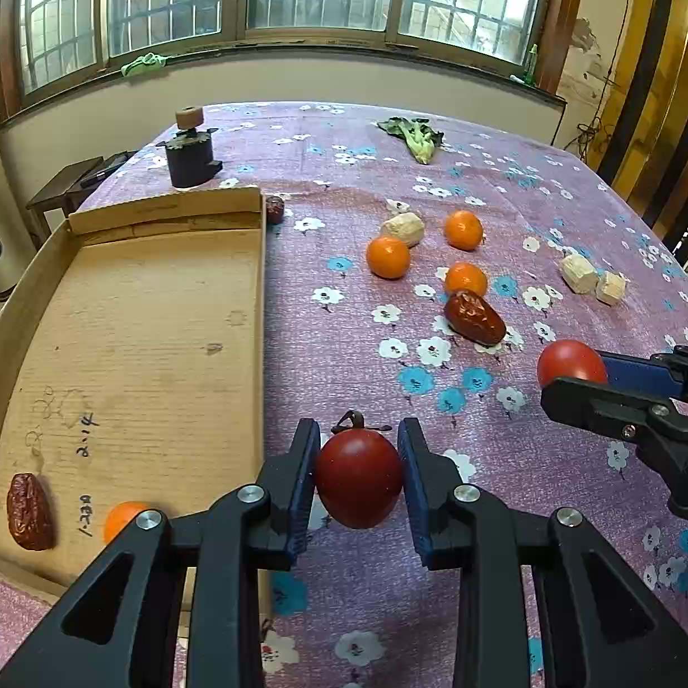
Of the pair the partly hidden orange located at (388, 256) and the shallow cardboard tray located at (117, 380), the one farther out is the partly hidden orange.
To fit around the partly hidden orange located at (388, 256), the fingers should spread 1.3in.
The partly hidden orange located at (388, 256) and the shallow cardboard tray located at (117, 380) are 8.1in apart.
